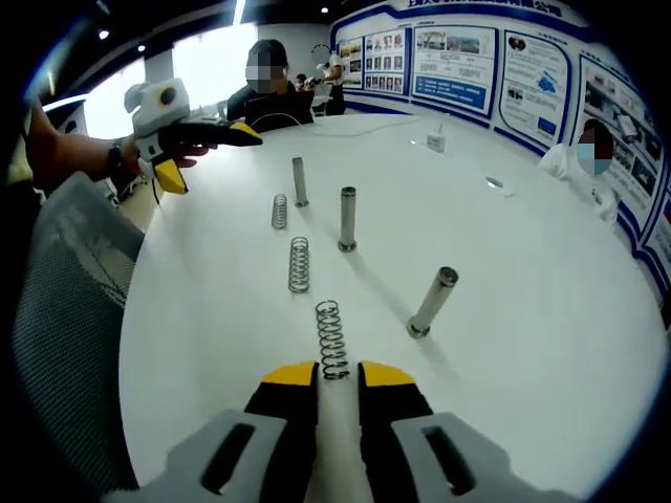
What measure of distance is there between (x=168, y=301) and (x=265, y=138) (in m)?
0.524

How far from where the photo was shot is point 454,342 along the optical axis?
0.133 meters

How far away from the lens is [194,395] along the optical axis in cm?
10.2

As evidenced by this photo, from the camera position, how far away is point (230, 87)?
291.6 centimetres

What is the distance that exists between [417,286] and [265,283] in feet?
0.404

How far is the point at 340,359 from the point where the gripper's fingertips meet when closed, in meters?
0.005

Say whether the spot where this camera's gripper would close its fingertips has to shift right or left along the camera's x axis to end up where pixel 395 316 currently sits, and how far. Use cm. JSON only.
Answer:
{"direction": "right", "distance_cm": 3.6}

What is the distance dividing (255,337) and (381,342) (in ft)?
0.280

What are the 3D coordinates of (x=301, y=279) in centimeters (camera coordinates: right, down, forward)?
(-3.0, 1.6, 17.6)

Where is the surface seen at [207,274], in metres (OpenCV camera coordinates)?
(-0.122, 0.014, 0.178)

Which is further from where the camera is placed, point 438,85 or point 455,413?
point 438,85

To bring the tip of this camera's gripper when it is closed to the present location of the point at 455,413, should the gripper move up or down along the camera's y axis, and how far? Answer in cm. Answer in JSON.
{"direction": "down", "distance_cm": 3.3}

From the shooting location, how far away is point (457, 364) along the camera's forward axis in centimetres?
12.1

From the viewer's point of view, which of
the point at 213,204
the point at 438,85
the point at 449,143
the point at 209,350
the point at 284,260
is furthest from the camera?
the point at 438,85

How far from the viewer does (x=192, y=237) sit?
21.8cm

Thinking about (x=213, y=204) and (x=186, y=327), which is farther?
(x=213, y=204)

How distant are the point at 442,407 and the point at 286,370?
96 mm

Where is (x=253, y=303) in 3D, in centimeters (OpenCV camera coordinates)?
(-6.6, 3.4, 15.8)

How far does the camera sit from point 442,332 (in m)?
0.139

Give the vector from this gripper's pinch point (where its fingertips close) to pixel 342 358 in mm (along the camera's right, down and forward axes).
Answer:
(-2, 1, 4)

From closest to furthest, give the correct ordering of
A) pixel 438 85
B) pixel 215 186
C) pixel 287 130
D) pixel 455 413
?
pixel 455 413
pixel 215 186
pixel 287 130
pixel 438 85

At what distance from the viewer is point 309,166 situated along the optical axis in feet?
1.139

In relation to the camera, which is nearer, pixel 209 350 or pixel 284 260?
pixel 209 350

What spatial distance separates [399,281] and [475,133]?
3.373ft

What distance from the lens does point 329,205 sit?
0.253 m

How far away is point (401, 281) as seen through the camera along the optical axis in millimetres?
173

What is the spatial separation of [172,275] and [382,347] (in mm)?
204
